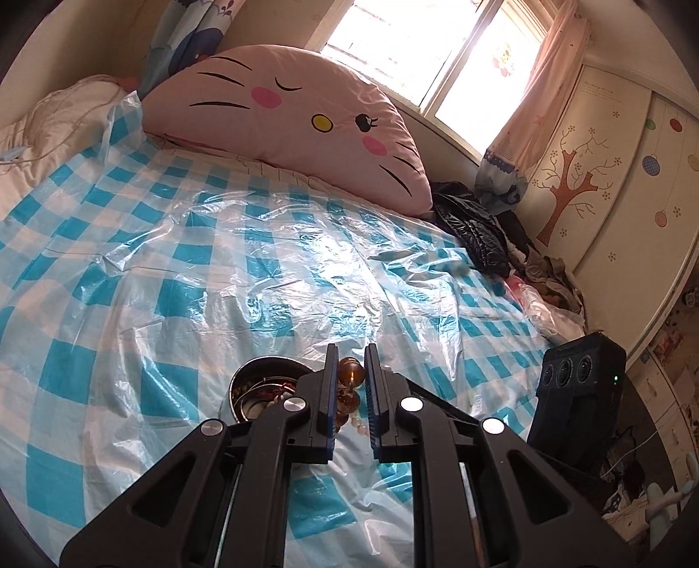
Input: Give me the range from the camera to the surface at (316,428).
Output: around 7.1 cm
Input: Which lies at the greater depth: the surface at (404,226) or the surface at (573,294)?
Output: the surface at (573,294)
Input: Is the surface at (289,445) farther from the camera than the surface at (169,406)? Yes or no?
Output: no
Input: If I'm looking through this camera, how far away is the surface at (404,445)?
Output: around 6.4 cm
